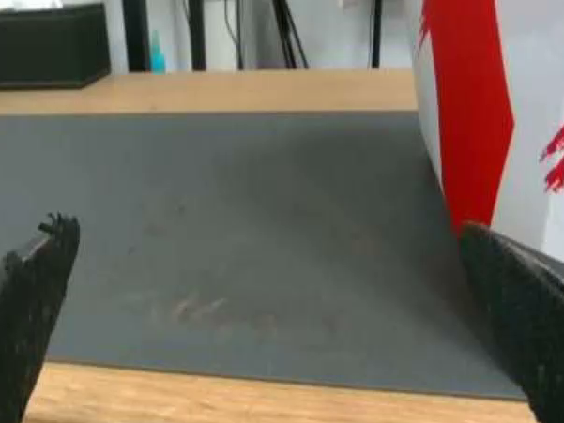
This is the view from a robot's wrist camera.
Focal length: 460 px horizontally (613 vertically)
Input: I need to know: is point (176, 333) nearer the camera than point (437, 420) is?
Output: No.
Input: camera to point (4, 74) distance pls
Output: About 29 in.
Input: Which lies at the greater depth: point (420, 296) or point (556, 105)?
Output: Point (420, 296).
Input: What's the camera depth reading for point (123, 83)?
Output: About 30 in.
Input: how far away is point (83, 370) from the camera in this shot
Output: About 9 in.
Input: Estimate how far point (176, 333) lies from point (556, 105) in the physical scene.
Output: About 8 in.
